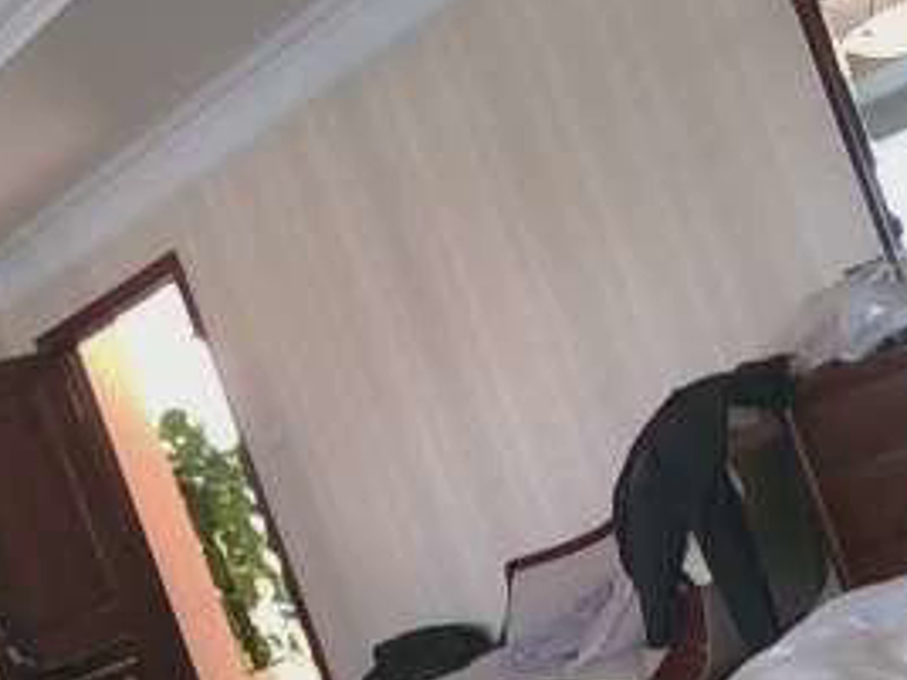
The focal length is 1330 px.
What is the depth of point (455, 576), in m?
4.479
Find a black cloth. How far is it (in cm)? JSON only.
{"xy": [675, 495], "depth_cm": 297.0}
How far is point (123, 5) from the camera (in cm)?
368.1
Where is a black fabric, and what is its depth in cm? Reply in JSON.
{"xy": [424, 651], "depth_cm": 435.6}
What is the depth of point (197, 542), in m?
5.339
